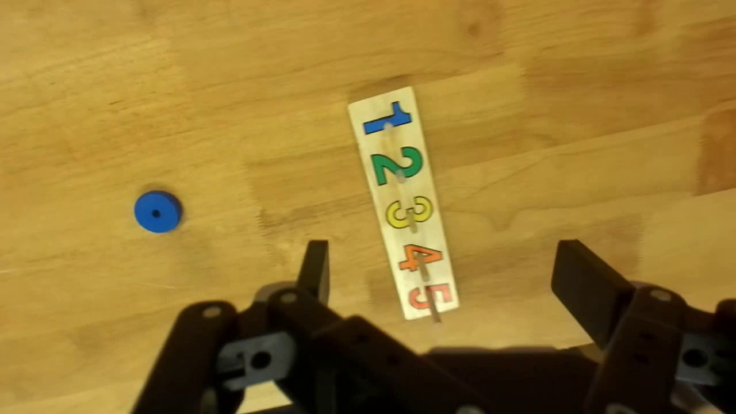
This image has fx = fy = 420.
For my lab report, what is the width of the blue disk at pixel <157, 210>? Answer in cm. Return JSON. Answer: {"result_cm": 4.1}
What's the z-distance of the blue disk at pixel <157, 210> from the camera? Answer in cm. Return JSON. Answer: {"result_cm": 37.7}
